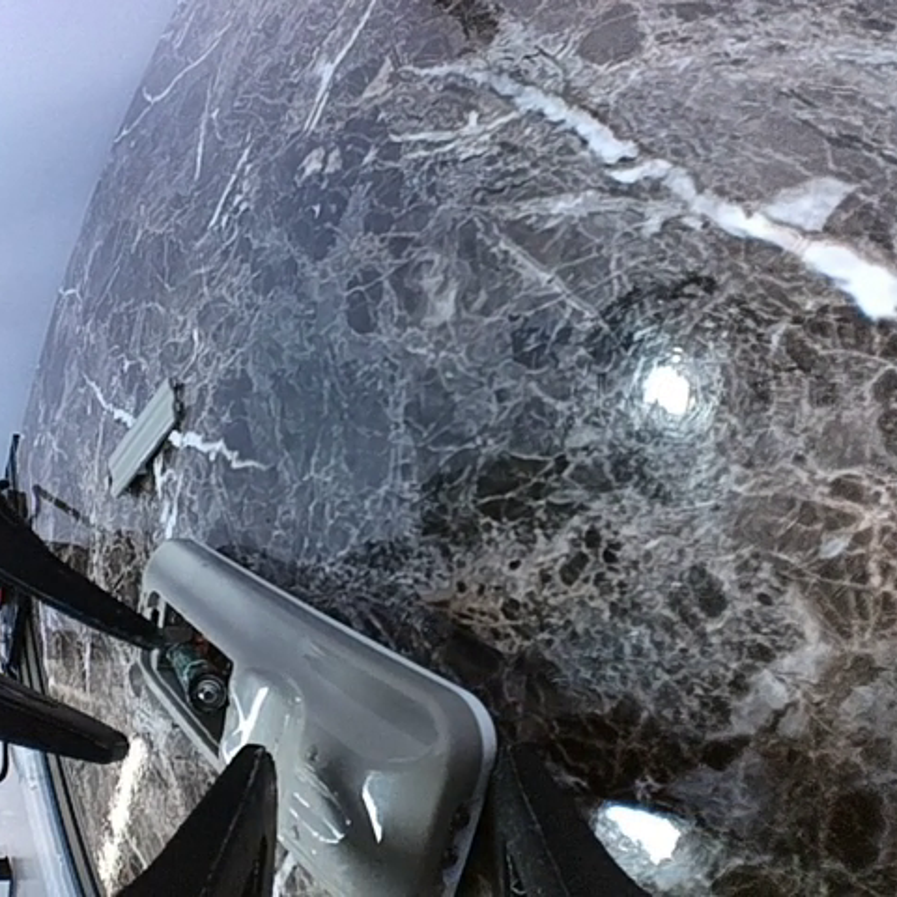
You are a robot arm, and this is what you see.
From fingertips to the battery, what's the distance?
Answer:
6.1cm
